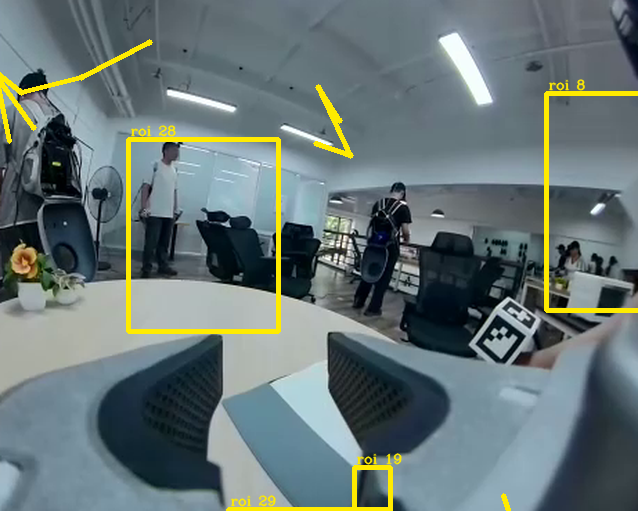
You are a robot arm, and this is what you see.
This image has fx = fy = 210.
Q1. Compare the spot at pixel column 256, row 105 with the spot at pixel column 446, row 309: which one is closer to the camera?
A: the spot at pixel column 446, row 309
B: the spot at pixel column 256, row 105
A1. A

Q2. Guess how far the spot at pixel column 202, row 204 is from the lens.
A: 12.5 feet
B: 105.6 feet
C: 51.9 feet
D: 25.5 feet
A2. A

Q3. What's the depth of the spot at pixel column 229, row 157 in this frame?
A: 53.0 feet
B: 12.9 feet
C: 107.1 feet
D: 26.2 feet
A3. B

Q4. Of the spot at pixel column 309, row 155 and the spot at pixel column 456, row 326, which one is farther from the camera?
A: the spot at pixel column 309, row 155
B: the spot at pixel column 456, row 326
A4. A

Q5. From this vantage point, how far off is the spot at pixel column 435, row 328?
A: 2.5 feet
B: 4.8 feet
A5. B

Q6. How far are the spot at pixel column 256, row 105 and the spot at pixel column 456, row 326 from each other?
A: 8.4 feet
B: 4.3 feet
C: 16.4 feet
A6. C

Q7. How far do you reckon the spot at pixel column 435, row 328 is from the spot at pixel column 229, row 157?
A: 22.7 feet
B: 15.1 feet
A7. B

